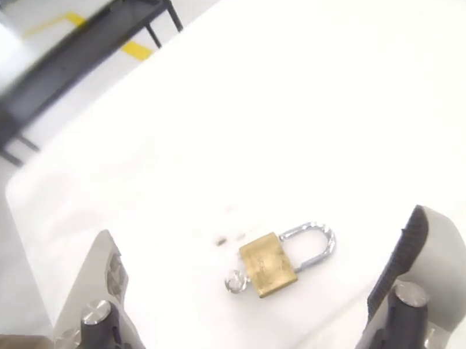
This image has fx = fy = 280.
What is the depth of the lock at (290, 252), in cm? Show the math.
True size ≈ 10.2 cm
Opposite edges: (225, 286), (332, 231)
Size in pixels = √((332 - 225)² + (286 - 231)²) = 120 px
Depth = focal length · true size / size in pixels = 280 · 10.2 / 120 = 23.8 cm
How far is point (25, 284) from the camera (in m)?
1.189
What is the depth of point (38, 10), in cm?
242.0
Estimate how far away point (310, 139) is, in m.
0.284
